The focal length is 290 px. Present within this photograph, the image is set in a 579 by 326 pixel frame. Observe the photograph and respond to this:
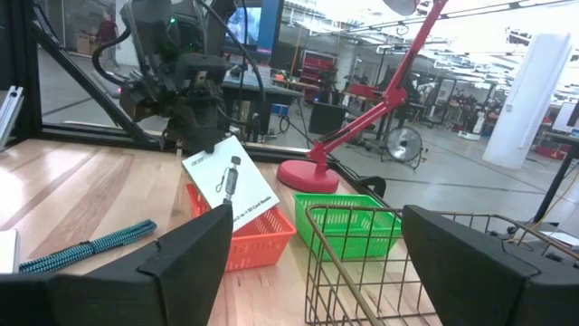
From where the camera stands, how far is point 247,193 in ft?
1.283

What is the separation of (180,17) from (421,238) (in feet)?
1.369

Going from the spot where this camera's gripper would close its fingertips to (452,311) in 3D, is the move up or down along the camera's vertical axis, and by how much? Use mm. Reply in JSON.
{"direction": "down", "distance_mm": 21}

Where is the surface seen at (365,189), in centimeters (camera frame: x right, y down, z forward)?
(17.3, 5.7, 68.5)

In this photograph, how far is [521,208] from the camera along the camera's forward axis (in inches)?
127.95

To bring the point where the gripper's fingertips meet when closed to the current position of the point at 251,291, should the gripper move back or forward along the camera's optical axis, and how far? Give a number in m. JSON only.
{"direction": "forward", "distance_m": 0.229}

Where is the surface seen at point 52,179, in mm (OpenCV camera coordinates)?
(-397, 24, 483)

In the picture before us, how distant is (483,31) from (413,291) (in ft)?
16.618

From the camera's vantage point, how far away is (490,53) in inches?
168.82

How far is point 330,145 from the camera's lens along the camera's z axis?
68.4 centimetres

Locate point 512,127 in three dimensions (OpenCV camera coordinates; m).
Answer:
(3.126, -0.536, 4.103)

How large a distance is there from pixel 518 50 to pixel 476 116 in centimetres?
103.6

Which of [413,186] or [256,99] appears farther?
[413,186]

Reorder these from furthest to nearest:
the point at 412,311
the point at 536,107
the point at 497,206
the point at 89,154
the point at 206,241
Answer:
the point at 536,107
the point at 497,206
the point at 89,154
the point at 412,311
the point at 206,241

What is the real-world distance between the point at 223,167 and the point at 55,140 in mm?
497

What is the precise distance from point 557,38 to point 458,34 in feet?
3.734

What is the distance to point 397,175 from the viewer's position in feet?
11.808

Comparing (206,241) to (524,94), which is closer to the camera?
(206,241)

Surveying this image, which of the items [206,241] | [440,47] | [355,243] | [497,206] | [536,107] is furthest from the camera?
[440,47]

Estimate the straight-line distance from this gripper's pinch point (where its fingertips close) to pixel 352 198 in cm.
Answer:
41.3

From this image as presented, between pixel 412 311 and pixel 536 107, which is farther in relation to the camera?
pixel 536 107

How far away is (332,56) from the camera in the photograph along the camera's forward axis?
14.606ft

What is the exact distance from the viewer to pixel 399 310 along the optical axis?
353 millimetres

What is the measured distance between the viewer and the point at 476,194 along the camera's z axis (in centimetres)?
344.9

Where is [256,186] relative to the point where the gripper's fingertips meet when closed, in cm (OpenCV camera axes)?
(-5.7, 1.0, 29.1)

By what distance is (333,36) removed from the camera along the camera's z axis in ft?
14.398

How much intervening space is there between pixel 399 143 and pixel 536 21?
235.7 cm
